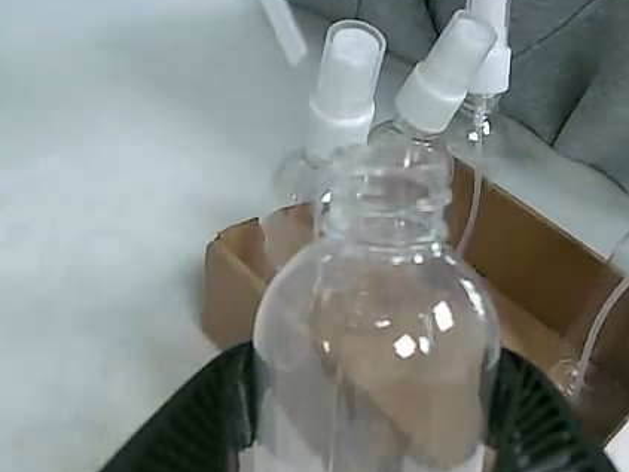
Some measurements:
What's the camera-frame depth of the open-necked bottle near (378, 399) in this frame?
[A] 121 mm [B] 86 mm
A
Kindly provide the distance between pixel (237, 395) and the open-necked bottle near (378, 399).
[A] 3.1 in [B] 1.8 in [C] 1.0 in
C
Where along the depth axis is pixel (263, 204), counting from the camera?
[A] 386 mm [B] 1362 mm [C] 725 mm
A
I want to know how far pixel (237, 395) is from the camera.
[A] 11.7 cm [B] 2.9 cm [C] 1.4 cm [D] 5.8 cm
A
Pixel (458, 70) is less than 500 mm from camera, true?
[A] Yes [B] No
A
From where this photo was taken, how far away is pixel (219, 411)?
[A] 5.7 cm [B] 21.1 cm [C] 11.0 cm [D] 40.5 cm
C
